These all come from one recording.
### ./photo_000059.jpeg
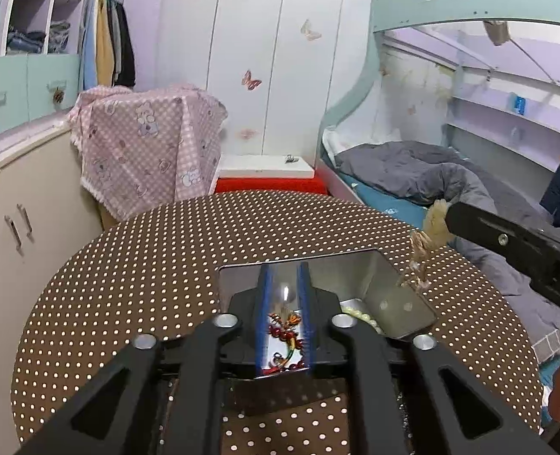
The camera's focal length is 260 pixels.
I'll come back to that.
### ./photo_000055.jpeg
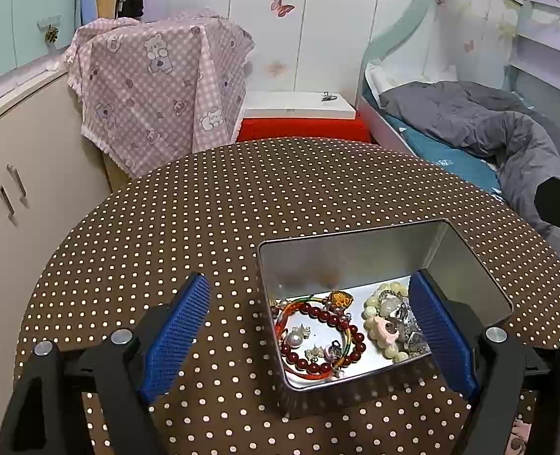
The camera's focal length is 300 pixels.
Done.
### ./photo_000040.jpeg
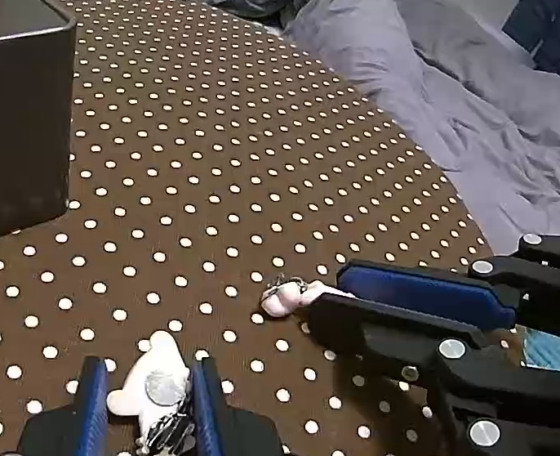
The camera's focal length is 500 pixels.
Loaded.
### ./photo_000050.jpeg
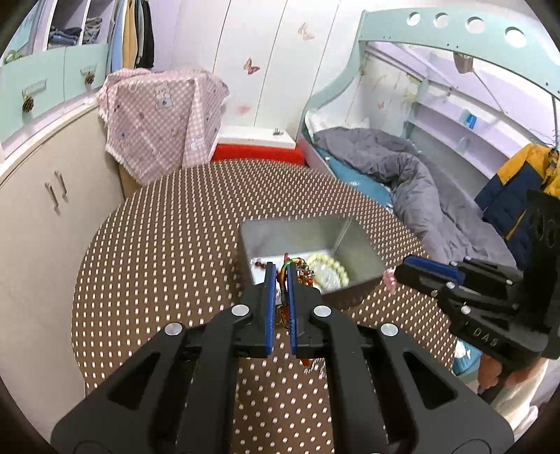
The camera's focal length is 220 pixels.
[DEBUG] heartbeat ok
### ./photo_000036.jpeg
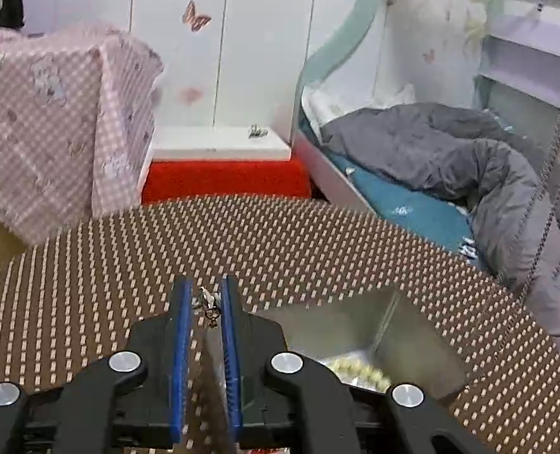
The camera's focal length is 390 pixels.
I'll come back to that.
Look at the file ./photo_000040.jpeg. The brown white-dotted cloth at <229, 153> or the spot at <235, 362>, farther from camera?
The brown white-dotted cloth at <229, 153>.
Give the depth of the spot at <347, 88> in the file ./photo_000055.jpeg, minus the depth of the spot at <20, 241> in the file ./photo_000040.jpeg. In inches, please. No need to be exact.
56 inches.
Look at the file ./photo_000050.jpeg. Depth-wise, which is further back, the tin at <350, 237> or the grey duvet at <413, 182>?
The grey duvet.
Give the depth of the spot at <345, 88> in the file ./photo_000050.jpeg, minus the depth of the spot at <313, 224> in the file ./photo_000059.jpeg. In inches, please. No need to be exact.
44 inches.
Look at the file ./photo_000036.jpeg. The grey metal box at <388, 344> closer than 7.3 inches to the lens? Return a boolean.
False
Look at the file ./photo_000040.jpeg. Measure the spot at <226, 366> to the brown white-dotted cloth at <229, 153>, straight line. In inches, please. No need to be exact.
Roughly 4 inches.
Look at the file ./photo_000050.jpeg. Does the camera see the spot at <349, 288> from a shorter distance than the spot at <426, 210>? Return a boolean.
True
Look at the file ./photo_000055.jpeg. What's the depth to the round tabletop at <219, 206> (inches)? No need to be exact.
Roughly 12 inches.
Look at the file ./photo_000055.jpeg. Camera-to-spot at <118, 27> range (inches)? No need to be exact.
Roughly 31 inches.
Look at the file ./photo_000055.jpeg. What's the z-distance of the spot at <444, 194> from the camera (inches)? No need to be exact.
Roughly 13 inches.
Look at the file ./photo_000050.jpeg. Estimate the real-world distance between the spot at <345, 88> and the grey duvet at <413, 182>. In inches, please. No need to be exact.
Roughly 42 inches.
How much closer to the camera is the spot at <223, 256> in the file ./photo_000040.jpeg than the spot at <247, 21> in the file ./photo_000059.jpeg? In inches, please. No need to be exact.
41 inches.
